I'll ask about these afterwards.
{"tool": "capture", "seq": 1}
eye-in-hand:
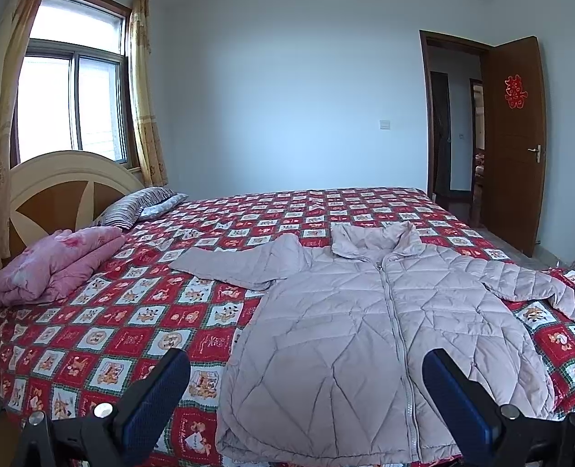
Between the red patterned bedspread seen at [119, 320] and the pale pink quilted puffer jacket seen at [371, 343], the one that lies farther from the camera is the red patterned bedspread.
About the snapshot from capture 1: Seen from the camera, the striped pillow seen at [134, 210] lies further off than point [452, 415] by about 1.32 metres.
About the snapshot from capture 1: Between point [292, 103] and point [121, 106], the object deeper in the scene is point [292, 103].
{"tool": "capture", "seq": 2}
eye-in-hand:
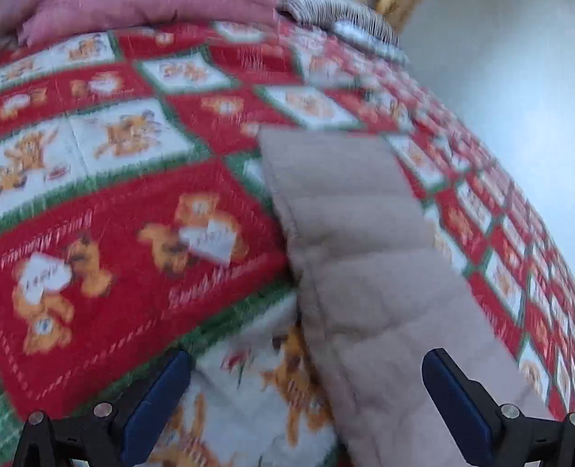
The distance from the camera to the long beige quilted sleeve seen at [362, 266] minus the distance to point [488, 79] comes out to -1.11 metres.
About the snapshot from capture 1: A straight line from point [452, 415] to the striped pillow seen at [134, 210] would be 1.61 metres long.
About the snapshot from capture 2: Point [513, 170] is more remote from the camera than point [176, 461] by 1.27 metres.
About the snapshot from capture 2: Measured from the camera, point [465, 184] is 0.32 metres away.
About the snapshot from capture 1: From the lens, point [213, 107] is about 2.35 metres away.
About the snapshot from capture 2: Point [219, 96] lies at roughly 0.20 metres from the camera.
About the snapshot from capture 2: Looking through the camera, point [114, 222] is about 0.10 metres away.
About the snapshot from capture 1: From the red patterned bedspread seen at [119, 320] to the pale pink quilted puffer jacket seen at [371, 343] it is 0.50 metres.
